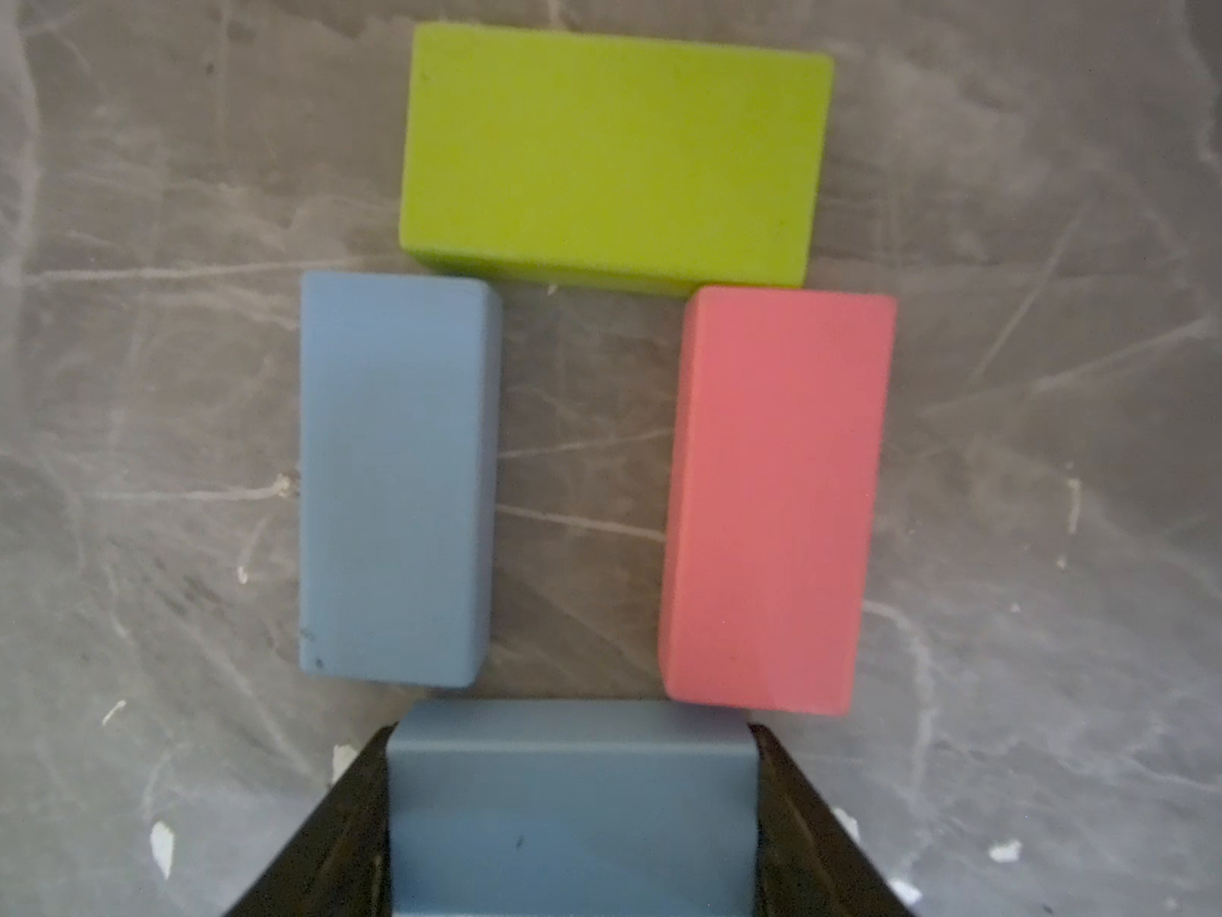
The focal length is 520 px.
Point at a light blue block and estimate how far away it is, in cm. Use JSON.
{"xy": [398, 479], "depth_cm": 7.7}
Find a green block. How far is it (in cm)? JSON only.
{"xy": [611, 155], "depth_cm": 7.1}
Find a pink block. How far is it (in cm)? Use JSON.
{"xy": [779, 500], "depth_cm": 7.5}
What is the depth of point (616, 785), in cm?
7.6
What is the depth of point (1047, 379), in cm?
8.4
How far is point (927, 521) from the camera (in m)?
0.087
